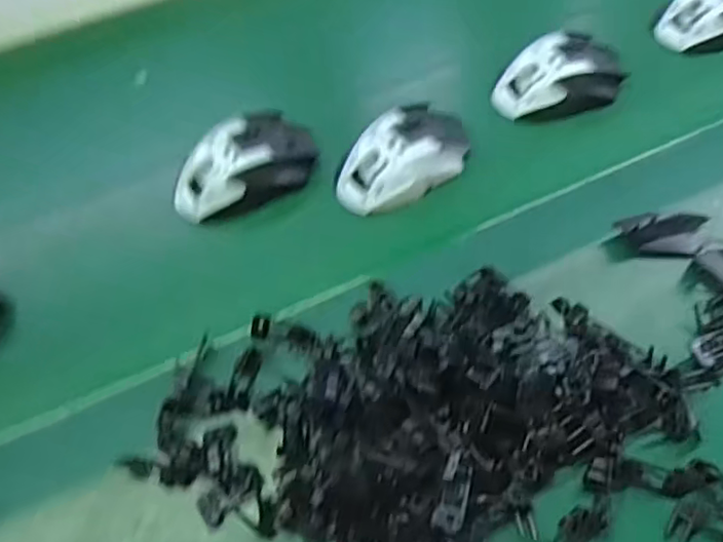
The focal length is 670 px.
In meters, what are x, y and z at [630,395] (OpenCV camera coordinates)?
(0.170, 0.079, 0.412)

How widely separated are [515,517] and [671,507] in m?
0.094

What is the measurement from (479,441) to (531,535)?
0.202 ft

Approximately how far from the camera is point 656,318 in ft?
1.503

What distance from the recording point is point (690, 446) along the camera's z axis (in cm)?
40.2

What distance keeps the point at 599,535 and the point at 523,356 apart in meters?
0.111

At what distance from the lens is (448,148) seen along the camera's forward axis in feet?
1.697

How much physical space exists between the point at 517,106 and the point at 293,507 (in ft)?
1.180

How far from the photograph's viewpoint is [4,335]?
49.9 cm

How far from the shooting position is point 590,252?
0.482 metres

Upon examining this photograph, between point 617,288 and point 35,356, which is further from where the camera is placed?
point 35,356

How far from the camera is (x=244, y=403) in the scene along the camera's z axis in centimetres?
42.6

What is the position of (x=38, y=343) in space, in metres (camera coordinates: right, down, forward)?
(-0.258, 0.058, 0.553)

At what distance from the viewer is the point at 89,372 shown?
65.1cm

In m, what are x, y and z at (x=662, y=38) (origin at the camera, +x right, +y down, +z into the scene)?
(0.276, -0.213, 0.593)

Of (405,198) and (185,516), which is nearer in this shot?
(185,516)

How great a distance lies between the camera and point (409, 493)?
38.1cm

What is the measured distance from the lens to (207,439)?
0.410 metres

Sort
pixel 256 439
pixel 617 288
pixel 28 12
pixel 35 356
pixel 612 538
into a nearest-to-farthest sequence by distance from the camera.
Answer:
pixel 612 538 → pixel 256 439 → pixel 617 288 → pixel 35 356 → pixel 28 12

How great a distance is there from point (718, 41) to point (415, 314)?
0.404 m

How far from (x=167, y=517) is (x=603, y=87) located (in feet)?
1.502

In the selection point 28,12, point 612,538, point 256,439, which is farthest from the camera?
point 28,12

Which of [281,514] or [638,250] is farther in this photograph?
[638,250]
